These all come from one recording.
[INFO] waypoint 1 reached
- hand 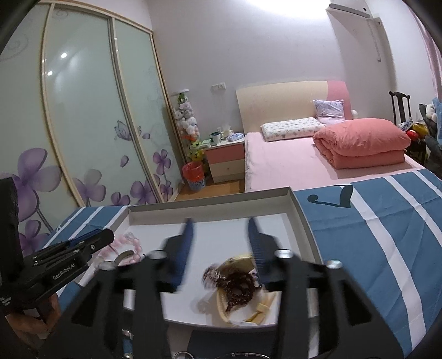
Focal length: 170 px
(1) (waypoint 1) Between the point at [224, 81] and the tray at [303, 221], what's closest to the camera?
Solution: tray at [303, 221]
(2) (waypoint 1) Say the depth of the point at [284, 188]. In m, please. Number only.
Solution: 0.264
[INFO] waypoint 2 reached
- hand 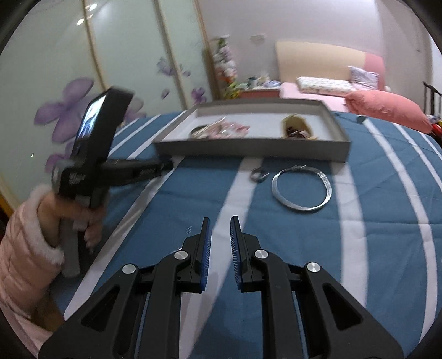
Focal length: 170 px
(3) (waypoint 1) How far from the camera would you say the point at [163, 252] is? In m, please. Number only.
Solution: 0.079
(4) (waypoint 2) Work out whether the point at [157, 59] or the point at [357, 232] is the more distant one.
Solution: point at [157, 59]
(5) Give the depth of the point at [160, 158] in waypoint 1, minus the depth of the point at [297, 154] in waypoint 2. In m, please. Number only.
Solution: 1.536
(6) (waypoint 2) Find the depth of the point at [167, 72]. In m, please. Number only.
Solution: 1.268
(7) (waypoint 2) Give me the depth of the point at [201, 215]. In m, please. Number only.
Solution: 0.184
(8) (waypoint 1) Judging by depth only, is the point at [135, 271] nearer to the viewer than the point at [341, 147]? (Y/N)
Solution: Y
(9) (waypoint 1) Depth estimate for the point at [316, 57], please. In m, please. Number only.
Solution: 1.463
